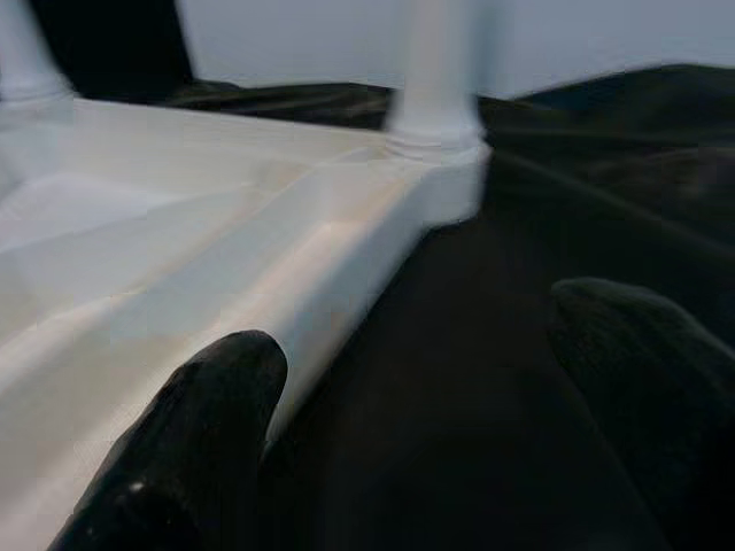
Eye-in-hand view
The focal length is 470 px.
Estimate the distance from the camera to the surface at <592, 88>. Measure in cm. Reply in plain English. From the viewpoint of this photo, the surface at <592, 88> is 35.4 centimeters away.
In this picture, how far from the camera is the surface at <229, 99> in cm? Reply in plain English. The distance between the lens and the surface at <229, 99> is 45.0 centimeters.
If I'm looking through this camera, how far away is the surface at <565, 98> in cm? Reply in plain English. The surface at <565, 98> sits 36.3 centimeters from the camera.
What's the depth to the surface at <625, 94> in cm? Reply in plain English. The picture puts the surface at <625, 94> at a depth of 34.8 centimeters.
Please identify which of the surface at <253, 464> and the surface at <562, 113> is nearest the camera. Reply in plain English. The surface at <253, 464> and the surface at <562, 113> differ in depth, and the closer of them is the surface at <253, 464>.
